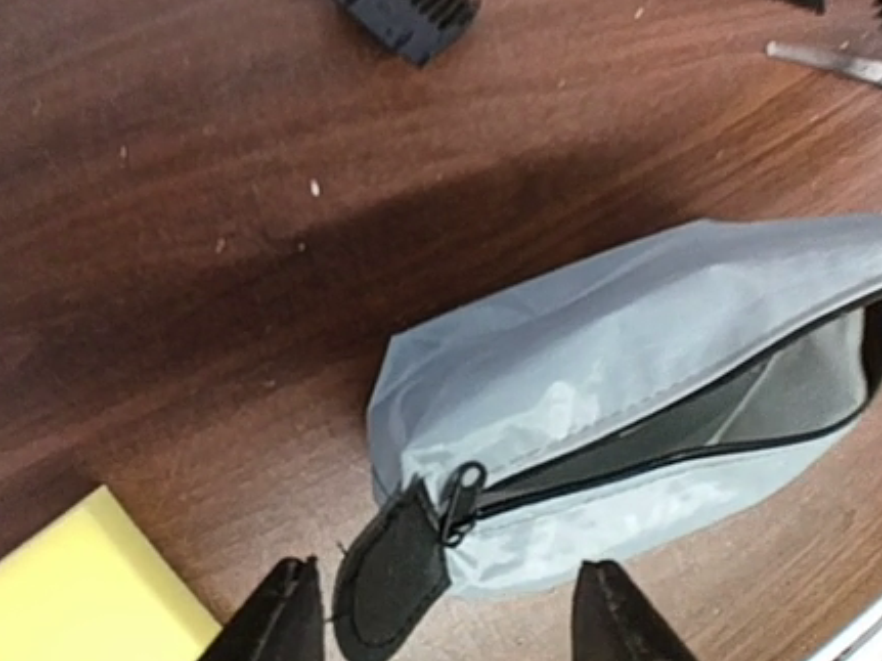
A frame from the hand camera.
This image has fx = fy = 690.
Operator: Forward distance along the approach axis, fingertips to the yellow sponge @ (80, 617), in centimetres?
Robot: 4.5 cm
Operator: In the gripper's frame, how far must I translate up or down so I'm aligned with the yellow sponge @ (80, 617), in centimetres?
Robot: 9.3 cm down
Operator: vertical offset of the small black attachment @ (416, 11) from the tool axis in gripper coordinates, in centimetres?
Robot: 6.1 cm up
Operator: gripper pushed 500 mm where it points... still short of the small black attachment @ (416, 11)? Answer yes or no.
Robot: no
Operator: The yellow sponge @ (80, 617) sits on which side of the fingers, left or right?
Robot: left
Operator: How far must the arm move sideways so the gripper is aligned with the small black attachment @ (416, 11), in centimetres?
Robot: 1.3 cm to the left
